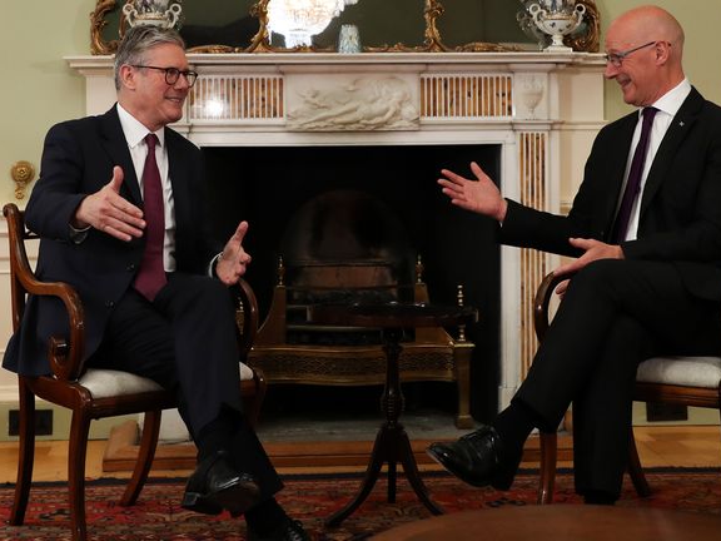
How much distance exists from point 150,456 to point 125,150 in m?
0.92

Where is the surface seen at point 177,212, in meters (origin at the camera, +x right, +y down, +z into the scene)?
(-0.51, -0.16, 3.44)

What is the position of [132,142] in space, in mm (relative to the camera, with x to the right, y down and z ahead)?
(-624, -350, 3402)

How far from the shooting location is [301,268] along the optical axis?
5.02m

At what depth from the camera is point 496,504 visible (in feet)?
11.9

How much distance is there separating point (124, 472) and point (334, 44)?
1.72 m

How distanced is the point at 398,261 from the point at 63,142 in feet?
6.78

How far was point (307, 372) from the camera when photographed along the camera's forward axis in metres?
4.77

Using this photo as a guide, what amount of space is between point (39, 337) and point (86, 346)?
0.49 ft

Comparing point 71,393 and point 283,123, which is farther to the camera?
point 283,123

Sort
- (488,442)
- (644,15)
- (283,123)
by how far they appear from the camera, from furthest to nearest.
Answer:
1. (283,123)
2. (644,15)
3. (488,442)

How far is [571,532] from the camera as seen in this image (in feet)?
6.35

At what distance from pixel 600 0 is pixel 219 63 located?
1.48 meters

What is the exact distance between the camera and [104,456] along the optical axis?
419 centimetres

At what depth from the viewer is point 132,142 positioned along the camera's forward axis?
340 cm

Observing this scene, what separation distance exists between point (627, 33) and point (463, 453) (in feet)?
4.41

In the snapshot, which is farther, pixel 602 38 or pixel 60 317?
pixel 602 38

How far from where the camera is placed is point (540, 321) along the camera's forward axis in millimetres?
3402

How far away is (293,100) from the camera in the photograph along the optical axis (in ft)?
14.9

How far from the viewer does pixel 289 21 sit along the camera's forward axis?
4605 millimetres

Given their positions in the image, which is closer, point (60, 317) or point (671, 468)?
point (60, 317)

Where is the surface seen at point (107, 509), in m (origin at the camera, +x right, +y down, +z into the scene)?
(-0.73, 0.69, 3.59)

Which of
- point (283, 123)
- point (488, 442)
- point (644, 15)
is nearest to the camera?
point (488, 442)
